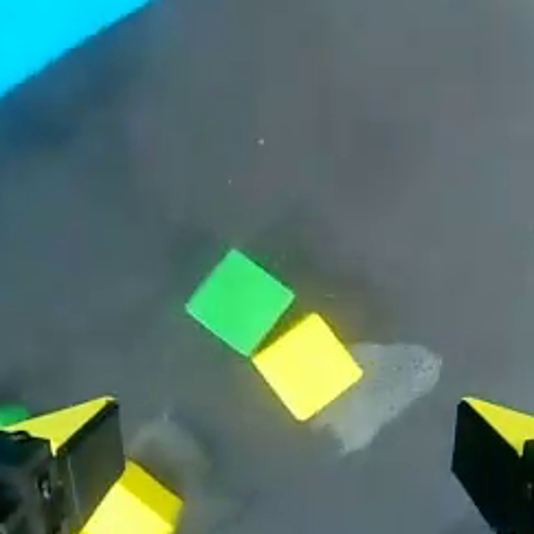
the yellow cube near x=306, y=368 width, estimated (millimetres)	30
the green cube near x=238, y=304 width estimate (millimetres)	29
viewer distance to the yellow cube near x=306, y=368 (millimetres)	165
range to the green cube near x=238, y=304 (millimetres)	165
